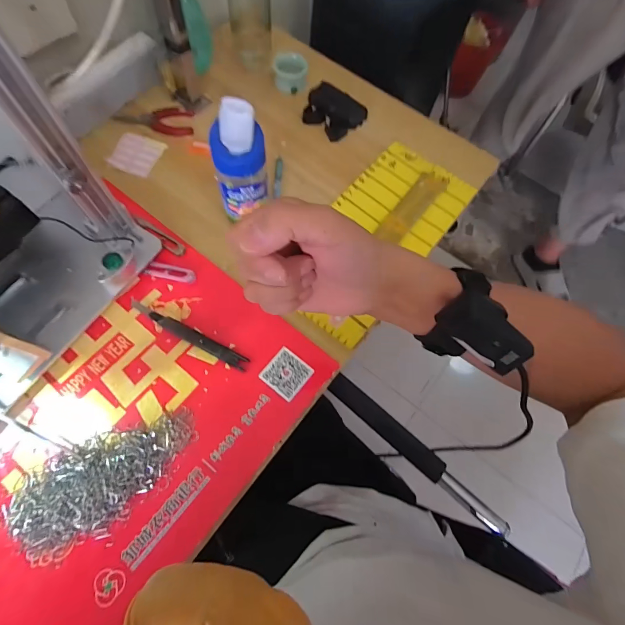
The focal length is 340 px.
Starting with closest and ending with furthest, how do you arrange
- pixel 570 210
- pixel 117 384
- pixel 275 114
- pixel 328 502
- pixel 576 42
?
pixel 117 384
pixel 328 502
pixel 275 114
pixel 576 42
pixel 570 210

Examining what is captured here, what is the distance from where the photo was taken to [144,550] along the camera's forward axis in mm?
365

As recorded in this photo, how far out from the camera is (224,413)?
422 mm

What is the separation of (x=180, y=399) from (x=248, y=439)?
0.323ft

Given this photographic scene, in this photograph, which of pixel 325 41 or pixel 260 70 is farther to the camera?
pixel 325 41

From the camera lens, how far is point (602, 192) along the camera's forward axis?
3.142 feet

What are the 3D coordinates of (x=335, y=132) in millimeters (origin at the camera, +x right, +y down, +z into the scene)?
(40, -314, 602)

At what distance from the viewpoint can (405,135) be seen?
63.4 cm

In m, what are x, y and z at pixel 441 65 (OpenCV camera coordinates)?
(0.328, -0.626, 0.875)

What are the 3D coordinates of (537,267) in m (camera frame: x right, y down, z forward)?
(0.863, -0.175, 1.325)

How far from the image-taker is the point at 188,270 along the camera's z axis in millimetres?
478

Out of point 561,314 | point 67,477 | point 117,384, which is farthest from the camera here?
point 117,384

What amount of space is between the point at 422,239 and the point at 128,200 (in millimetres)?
448

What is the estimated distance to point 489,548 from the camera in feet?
1.614

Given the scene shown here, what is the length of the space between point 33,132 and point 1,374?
268 millimetres

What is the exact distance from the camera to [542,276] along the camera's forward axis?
1.290m

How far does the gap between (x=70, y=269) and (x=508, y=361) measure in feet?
1.687

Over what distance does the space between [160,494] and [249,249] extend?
325mm

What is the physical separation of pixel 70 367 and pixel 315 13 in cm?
83.0

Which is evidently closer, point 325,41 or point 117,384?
point 117,384

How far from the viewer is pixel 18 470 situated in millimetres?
385

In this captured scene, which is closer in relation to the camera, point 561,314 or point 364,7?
point 561,314

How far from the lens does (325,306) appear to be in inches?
10.91
